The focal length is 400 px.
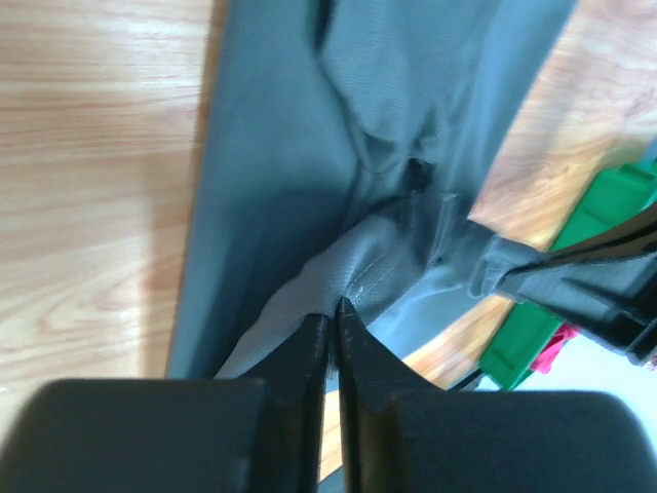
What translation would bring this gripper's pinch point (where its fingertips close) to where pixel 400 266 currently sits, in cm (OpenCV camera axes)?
(3.2, -1.2, 4.2)

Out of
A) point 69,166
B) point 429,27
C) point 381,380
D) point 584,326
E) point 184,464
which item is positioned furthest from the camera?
point 584,326

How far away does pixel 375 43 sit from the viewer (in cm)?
14.5

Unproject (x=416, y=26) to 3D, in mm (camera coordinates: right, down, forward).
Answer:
(32, -88, 157)

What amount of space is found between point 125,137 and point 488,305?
0.457 metres

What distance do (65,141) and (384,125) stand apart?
11.7 centimetres

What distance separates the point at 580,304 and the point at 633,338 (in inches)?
1.24

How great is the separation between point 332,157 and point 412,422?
0.493 ft

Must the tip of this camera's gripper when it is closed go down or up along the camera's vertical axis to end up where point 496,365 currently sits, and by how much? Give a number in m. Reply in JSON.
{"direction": "down", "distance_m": 0.156}

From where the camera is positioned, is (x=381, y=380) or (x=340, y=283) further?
(x=340, y=283)

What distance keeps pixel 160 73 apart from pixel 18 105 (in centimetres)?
3.7

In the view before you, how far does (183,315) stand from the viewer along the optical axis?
174mm

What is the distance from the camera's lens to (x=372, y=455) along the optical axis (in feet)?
0.145

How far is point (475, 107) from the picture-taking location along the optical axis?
21.5cm

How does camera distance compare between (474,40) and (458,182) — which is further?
(458,182)

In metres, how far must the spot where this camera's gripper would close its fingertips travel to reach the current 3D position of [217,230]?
0.053

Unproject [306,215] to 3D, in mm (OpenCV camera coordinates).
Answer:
(-13, -15, 182)

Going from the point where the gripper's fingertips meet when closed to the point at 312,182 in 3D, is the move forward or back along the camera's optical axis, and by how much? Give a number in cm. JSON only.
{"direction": "forward", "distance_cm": 2.3}

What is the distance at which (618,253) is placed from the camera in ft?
0.721

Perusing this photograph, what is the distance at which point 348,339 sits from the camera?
9.8 centimetres

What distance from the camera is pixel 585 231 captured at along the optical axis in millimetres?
474

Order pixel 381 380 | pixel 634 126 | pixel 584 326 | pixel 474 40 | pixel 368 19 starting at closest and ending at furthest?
pixel 381 380, pixel 368 19, pixel 474 40, pixel 584 326, pixel 634 126

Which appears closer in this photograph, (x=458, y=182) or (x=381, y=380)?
(x=381, y=380)

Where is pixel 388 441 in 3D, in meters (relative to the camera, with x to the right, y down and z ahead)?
(0.004, 0.016, 0.033)

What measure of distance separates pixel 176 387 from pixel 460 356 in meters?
0.564

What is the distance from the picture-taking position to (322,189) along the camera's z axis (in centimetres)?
17.9

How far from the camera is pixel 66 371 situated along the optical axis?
15.6cm
